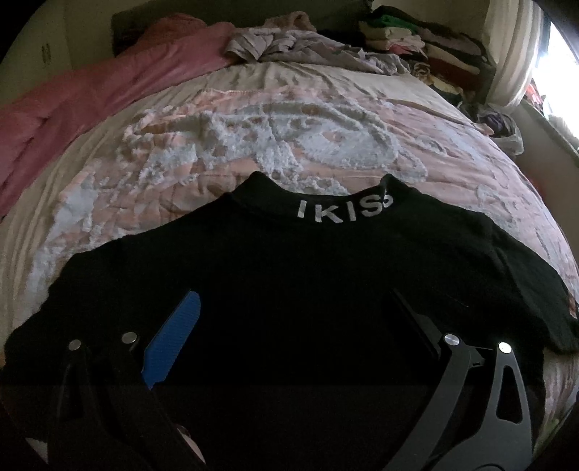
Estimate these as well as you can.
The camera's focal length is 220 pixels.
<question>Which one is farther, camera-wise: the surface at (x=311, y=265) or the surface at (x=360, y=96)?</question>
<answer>Between the surface at (x=311, y=265) and the surface at (x=360, y=96), the more distant from the lens is the surface at (x=360, y=96).</answer>
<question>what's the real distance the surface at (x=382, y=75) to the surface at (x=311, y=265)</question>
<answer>Between the surface at (x=382, y=75) and the surface at (x=311, y=265), the distance is 817 mm.</answer>
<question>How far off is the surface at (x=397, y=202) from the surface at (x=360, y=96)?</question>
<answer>The surface at (x=360, y=96) and the surface at (x=397, y=202) are 368 mm apart.</answer>
